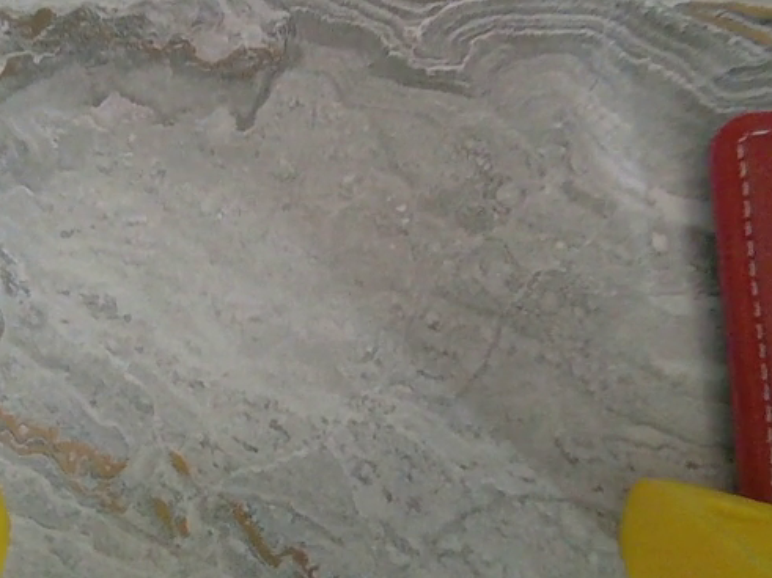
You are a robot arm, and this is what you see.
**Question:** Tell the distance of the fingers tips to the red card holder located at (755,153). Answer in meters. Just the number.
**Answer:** 0.09

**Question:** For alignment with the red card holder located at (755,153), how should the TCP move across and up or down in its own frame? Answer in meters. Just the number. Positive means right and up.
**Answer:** (0.07, 0.05)

